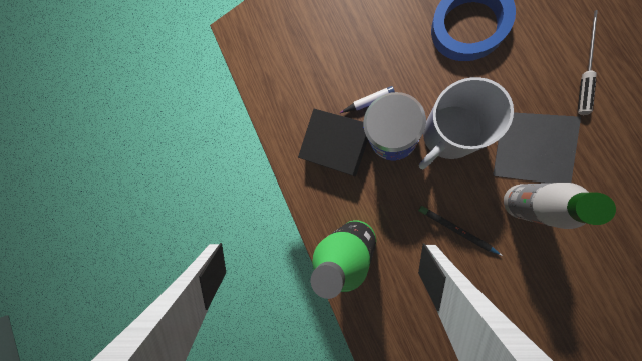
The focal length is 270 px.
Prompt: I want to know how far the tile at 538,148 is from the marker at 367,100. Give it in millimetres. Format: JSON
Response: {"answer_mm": 251}

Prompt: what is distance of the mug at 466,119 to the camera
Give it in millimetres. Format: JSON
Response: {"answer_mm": 399}

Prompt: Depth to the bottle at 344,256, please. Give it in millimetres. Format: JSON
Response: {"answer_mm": 271}

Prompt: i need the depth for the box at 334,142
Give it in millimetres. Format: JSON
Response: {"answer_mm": 417}

